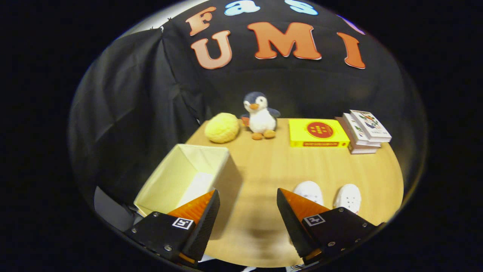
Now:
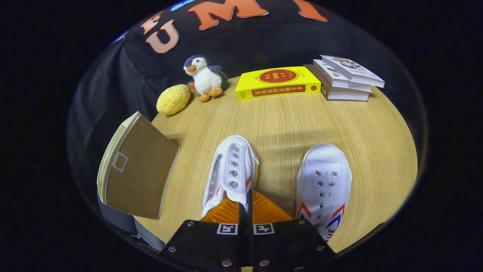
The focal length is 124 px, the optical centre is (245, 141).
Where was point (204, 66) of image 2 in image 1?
[265, 107]
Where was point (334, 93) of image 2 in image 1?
[356, 149]
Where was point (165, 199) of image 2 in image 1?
[228, 224]
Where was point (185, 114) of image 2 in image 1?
[236, 146]
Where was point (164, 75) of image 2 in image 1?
[199, 92]
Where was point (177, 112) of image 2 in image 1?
[226, 141]
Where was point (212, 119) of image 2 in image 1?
[271, 159]
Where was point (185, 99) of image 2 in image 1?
[237, 132]
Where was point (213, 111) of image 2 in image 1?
[269, 152]
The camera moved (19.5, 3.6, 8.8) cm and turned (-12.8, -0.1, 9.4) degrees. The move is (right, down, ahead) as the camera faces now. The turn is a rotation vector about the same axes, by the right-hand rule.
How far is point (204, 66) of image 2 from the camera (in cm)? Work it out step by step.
In image 1: (265, 107)
Lens distortion: too large to triangulate
Estimated depth ≈ 35.6 cm
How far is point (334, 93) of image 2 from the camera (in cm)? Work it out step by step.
In image 1: (356, 149)
Lens distortion: too large to triangulate
Estimated depth ≈ 23.8 cm
